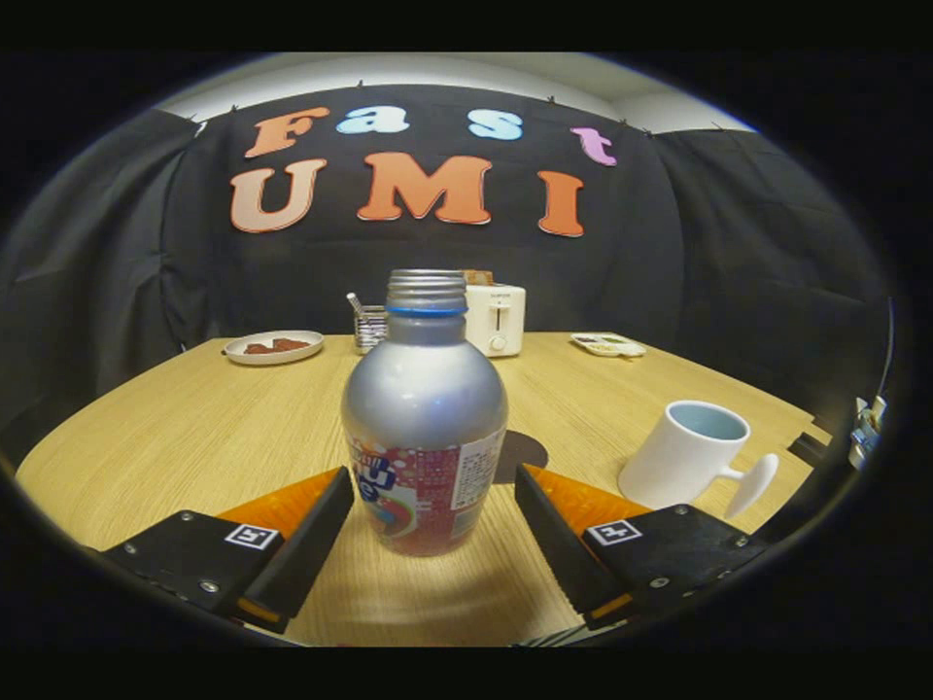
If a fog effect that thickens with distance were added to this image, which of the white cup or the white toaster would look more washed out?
the white toaster
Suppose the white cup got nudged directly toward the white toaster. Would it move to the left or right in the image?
left
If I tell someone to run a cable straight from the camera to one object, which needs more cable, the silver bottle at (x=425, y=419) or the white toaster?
the white toaster
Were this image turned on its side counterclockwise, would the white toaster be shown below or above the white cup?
below
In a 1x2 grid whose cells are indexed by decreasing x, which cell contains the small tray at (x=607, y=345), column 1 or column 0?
column 0
